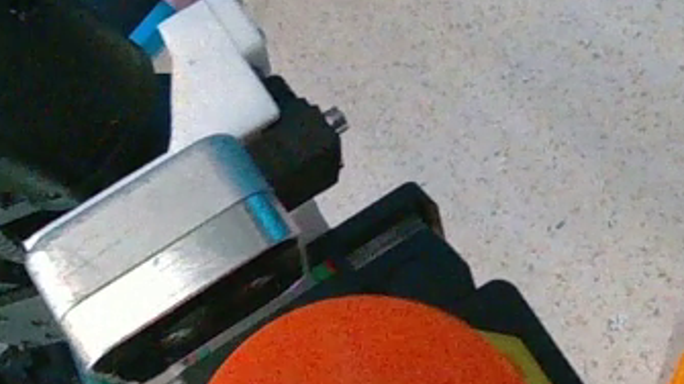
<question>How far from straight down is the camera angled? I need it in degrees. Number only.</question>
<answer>42</answer>
